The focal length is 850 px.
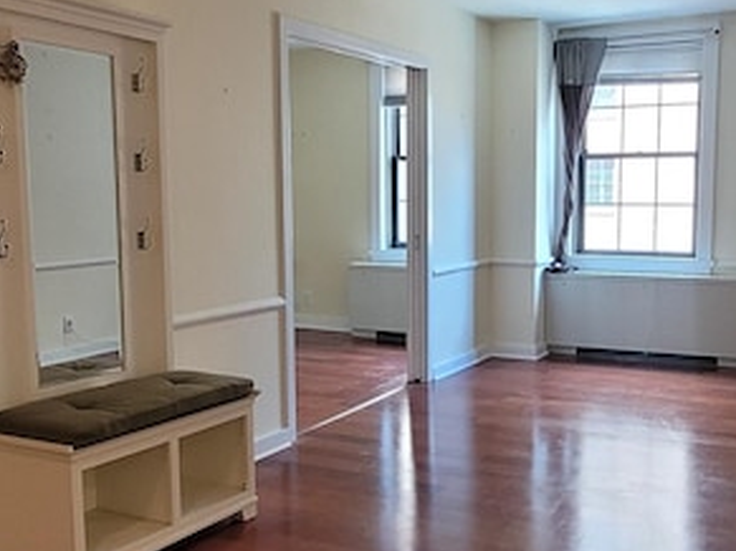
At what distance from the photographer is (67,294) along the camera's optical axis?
330 cm

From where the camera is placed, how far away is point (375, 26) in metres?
5.05

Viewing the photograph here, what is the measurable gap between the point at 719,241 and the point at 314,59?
3877 mm

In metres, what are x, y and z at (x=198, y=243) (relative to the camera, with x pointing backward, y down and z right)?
(-3.86, -0.14, -0.74)

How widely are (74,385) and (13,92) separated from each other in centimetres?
108

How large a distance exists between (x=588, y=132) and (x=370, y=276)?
7.50ft

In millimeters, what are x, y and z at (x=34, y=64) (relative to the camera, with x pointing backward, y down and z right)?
(-3123, -744, -1165)

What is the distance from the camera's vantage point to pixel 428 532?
10.8 ft

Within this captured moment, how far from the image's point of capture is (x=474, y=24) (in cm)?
629

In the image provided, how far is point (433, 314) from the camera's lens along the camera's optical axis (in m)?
5.95

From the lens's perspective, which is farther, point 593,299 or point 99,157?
point 593,299

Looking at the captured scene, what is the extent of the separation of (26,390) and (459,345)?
373cm

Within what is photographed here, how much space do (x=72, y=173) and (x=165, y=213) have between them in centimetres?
43

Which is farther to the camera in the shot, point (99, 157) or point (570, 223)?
point (570, 223)

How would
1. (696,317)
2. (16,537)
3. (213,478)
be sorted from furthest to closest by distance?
(696,317), (213,478), (16,537)

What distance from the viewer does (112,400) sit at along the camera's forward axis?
309cm

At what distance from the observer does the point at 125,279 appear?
3.51 metres

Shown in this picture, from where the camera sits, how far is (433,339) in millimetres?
5966

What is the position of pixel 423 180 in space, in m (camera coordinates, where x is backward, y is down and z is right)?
(-5.77, -0.64, 0.40)

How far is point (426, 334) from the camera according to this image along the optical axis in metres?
5.90

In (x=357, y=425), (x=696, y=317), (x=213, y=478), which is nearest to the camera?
(x=213, y=478)

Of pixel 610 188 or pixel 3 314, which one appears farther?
pixel 610 188

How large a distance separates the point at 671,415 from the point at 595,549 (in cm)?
207
